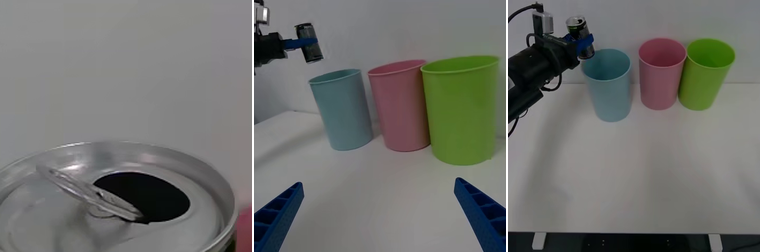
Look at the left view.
<question>I want the one farther from the camera, the point at (76, 20) or the point at (246, 126).</question>
<answer>the point at (246, 126)</answer>
<question>I want the one farther from the camera, the point at (221, 118) or the point at (138, 80).</question>
<answer>the point at (221, 118)</answer>
<question>I want the one farther from the camera, the point at (157, 77) or the point at (53, 50).</question>
<answer>the point at (157, 77)</answer>
<question>Tell me if the point at (172, 133) is beyond 700 millimetres from the camera.</question>
<answer>no</answer>
<question>Using depth, how far is the point at (246, 126) from the point at (157, 77)? Roughly is fine. Spell it out.</question>
<answer>one hundred eight millimetres</answer>
